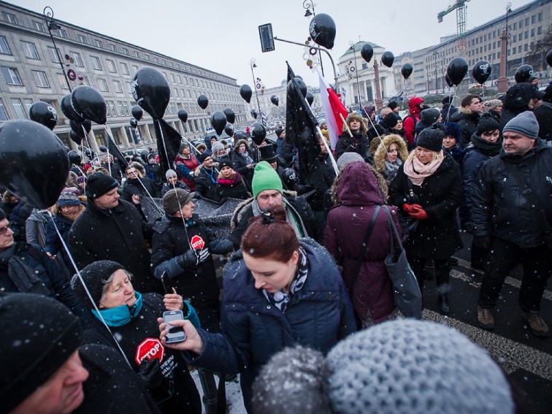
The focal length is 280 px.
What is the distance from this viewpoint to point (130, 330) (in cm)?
181

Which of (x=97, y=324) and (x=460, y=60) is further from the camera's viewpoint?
(x=460, y=60)

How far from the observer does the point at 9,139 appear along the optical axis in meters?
1.82

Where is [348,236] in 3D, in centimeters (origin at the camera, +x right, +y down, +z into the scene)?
(63, 26, 247)

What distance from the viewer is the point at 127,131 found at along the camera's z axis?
43559 millimetres

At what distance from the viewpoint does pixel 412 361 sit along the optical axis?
0.56m

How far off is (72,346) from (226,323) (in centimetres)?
85

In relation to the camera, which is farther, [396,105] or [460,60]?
[396,105]

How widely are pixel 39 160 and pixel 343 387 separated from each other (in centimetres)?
228

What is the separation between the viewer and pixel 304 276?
1588 mm

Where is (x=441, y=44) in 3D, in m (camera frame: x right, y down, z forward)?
(46.03, -45.15, 79.53)

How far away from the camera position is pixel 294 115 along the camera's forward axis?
13.9 feet

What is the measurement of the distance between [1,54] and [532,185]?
155ft

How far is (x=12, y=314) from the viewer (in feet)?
2.53

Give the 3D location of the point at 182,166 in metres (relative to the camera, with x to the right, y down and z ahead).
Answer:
(-2.20, -0.97, 6.62)

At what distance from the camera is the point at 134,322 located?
6.08ft

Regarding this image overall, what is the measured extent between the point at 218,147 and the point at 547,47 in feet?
144

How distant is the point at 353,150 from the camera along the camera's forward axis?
16.4 feet

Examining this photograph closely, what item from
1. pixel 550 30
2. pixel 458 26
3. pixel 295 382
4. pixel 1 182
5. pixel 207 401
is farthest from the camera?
pixel 458 26

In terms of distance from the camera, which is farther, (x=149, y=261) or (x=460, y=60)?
(x=460, y=60)

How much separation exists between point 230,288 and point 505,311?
3.45 m

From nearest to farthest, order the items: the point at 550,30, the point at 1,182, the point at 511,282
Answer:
the point at 1,182 → the point at 511,282 → the point at 550,30

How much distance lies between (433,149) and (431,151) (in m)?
0.04
